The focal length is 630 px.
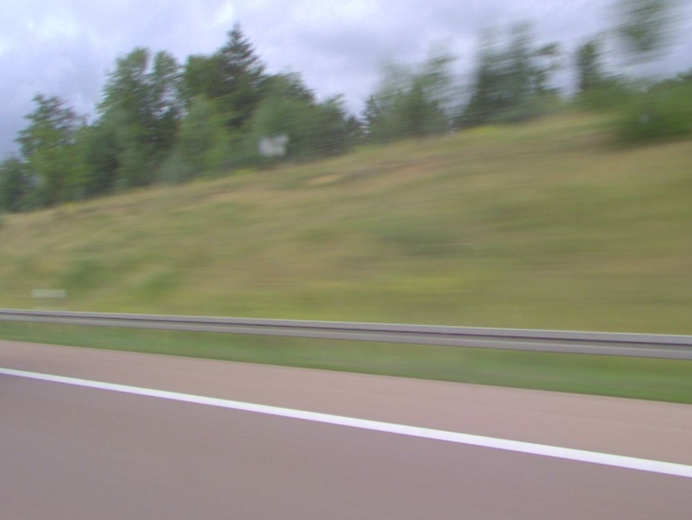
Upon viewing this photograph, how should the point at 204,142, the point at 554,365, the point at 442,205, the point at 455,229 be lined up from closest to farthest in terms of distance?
1. the point at 554,365
2. the point at 455,229
3. the point at 442,205
4. the point at 204,142

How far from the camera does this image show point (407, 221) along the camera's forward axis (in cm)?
2069

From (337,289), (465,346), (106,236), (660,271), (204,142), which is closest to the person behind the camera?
(465,346)

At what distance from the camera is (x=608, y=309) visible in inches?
503

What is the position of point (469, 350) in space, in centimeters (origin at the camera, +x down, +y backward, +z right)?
(166, -1172, 238)

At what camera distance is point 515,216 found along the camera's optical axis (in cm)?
1831

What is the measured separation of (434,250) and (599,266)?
4.91 m

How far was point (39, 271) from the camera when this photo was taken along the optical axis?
3036 centimetres

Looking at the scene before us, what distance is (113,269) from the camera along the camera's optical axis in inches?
1048

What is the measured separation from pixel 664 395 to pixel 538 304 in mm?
6201

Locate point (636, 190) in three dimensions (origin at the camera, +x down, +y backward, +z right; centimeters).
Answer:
(-192, -1707, 830)

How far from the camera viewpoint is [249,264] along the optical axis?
22.5 metres

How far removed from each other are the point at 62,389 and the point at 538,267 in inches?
425

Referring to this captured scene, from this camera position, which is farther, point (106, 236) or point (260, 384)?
point (106, 236)

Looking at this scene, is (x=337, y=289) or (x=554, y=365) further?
(x=337, y=289)

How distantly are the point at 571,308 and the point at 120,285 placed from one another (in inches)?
690

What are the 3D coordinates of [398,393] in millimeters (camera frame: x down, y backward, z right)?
(1717, -8364, 718)

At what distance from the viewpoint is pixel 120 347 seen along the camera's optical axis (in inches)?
573

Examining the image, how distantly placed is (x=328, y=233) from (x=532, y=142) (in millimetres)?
9289

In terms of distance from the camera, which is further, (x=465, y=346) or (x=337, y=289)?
(x=337, y=289)

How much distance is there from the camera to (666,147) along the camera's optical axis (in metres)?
19.7

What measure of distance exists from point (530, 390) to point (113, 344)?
10.3 meters

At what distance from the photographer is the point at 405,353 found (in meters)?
12.4
